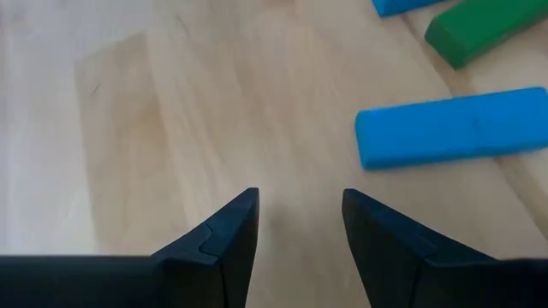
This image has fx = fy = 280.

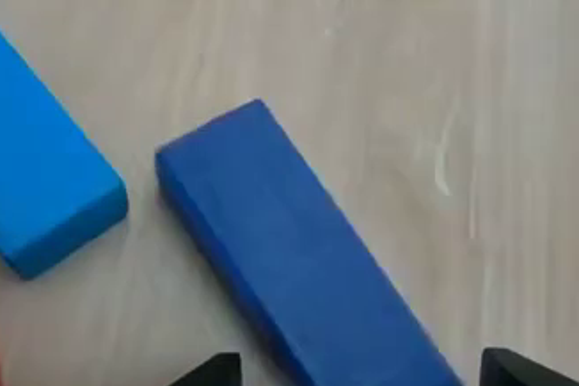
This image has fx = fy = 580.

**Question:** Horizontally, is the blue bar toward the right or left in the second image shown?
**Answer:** Left.

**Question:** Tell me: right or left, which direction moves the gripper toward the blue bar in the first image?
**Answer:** Right.

